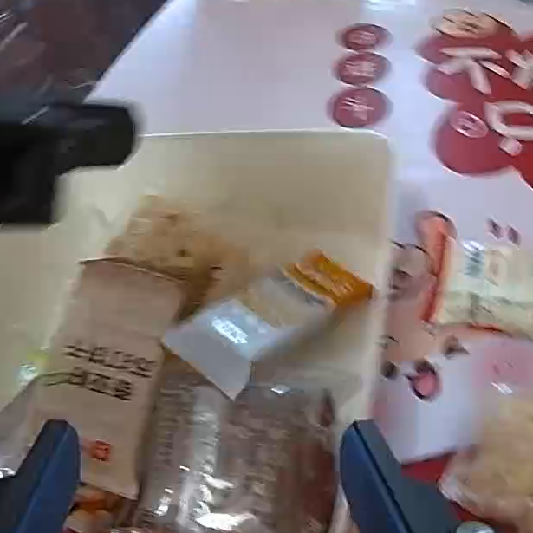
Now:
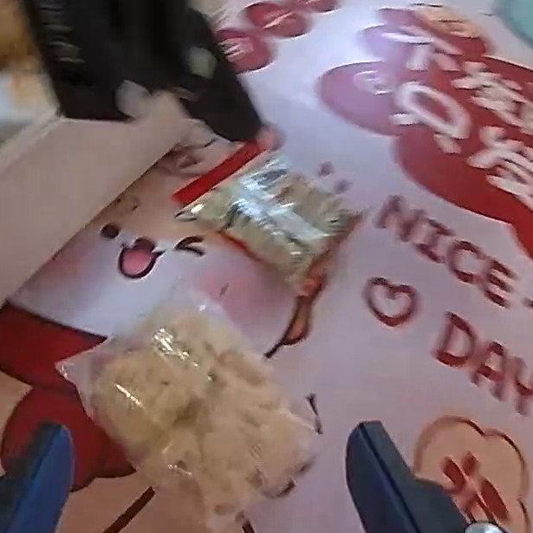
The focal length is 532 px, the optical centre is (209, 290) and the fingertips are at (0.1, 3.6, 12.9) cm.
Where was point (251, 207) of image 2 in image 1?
[484, 298]
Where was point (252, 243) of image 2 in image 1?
[499, 324]
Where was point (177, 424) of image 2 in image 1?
out of view
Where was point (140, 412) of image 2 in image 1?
[517, 491]
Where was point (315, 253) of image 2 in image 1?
out of view
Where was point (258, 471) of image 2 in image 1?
out of view
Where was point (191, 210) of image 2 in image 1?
[438, 322]
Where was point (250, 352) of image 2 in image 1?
out of view
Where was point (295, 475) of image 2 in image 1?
out of view
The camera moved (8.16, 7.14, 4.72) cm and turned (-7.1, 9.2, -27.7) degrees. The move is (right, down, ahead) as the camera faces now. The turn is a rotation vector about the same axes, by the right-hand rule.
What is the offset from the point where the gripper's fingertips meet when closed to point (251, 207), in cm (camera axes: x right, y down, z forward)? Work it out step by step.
Match in image 1: (484, 298)
Lens distortion: too large to triangulate
Estimated depth ≈ 25.5 cm
Right of the camera = (x − centre x) × depth ÷ focal length = (251 − 209) × 25.5 ÷ 532 = 2.0 cm
Down from the camera = (y − centre y) × depth ÷ focal length = (207 − 290) × 25.5 ÷ 532 = -4.0 cm
From the fingertips = (right, down, depth) − fingertips = (2.0, -4.0, 25.5) − (0.1, 3.6, 12.9) = (1.9, -7.6, 12.6) cm
Between the fingers? no
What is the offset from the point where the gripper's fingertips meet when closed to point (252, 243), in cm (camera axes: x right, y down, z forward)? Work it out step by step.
Match in image 1: (499, 324)
Lens distortion: too large to triangulate
Estimated depth ≈ 25.2 cm
Right of the camera = (x − centre x) × depth ÷ focal length = (252 − 209) × 25.2 ÷ 532 = 2.0 cm
Down from the camera = (y − centre y) × depth ÷ focal length = (243 − 290) × 25.2 ÷ 532 = -2.2 cm
From the fingertips = (right, down, depth) − fingertips = (2.0, -2.2, 25.2) − (0.1, 3.6, 12.9) = (1.9, -5.8, 12.3) cm
Between the fingers? no
